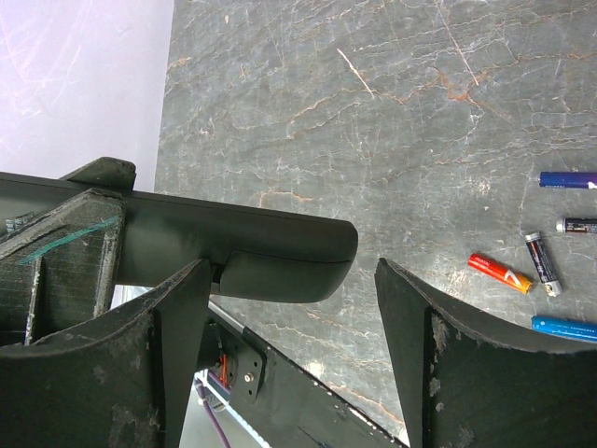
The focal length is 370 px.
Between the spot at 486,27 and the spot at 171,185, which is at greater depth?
The spot at 171,185
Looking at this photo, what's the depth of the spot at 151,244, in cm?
14.0 cm
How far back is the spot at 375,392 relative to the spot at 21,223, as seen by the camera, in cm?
20.9 cm
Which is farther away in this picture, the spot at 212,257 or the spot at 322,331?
The spot at 322,331
